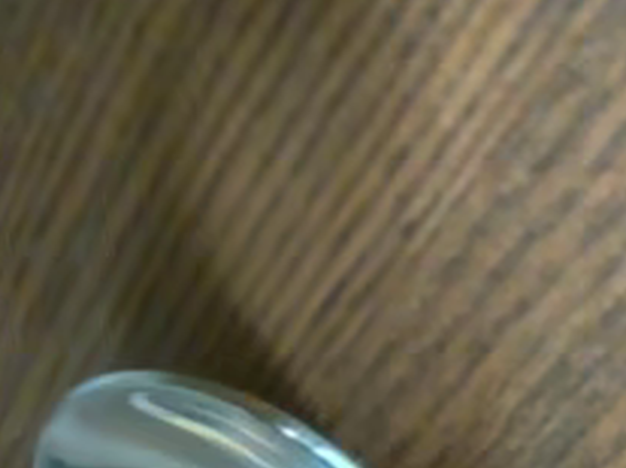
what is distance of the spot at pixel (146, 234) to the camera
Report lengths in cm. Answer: 9 cm
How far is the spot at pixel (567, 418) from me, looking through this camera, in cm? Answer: 8 cm
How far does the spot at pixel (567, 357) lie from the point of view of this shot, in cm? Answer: 8 cm
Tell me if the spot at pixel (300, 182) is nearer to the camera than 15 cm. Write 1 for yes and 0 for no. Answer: 1
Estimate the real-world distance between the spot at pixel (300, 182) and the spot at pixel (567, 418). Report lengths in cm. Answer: 3 cm
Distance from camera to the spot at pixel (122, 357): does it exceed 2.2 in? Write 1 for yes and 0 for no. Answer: 1
